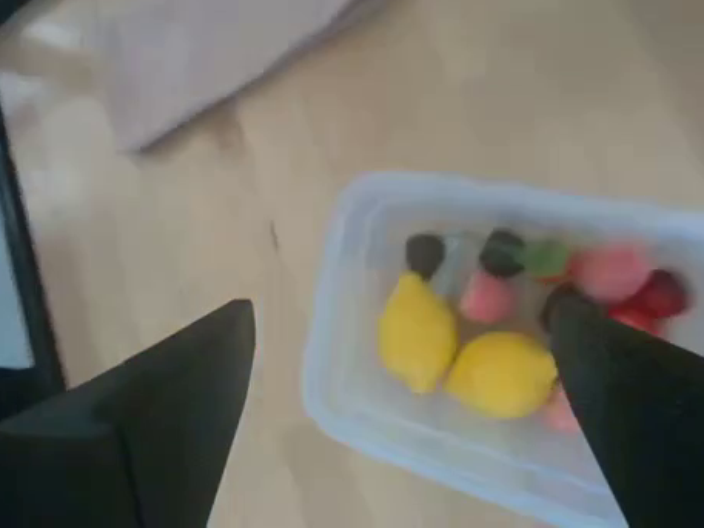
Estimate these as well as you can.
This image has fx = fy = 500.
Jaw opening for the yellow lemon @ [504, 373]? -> ~4.2 centimeters
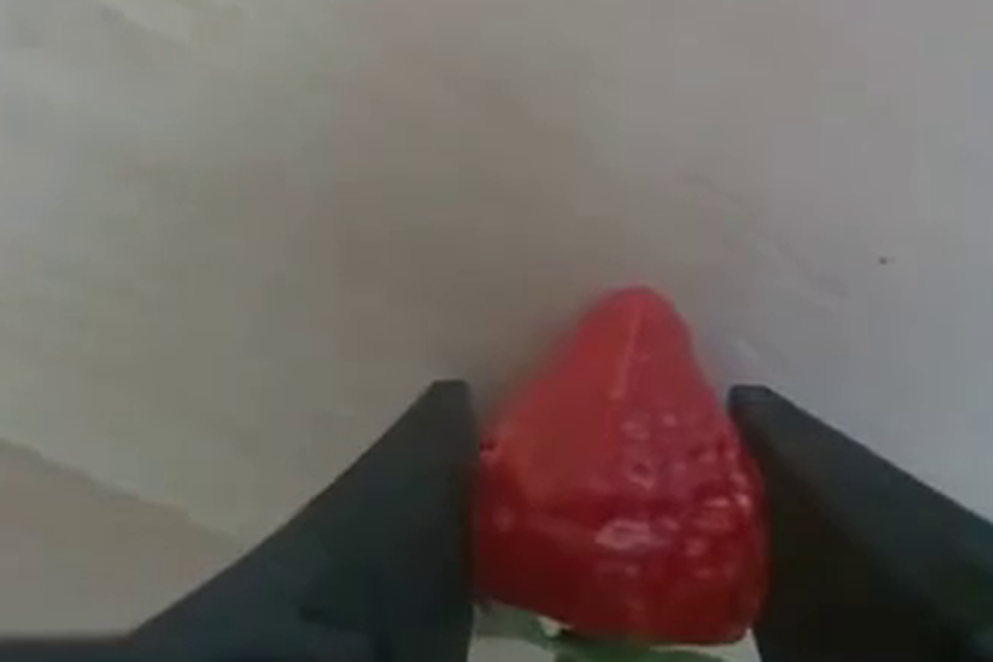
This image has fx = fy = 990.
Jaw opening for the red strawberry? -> ~2.4 centimeters
